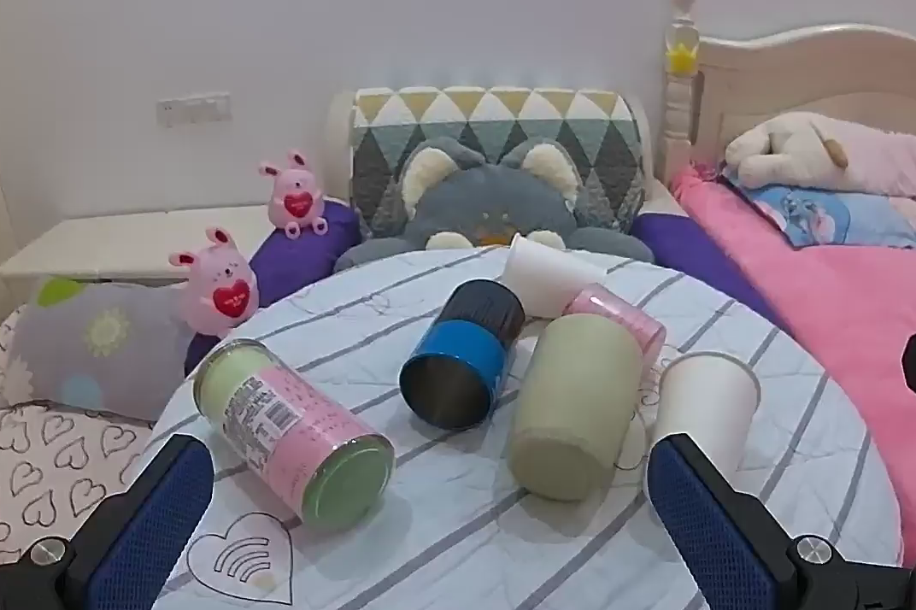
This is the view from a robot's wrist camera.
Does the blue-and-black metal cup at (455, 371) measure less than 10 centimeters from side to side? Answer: Yes
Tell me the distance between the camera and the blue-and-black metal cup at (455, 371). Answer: Roughly 33.3 centimeters
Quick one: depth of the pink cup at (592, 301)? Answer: Roughly 37.3 centimeters
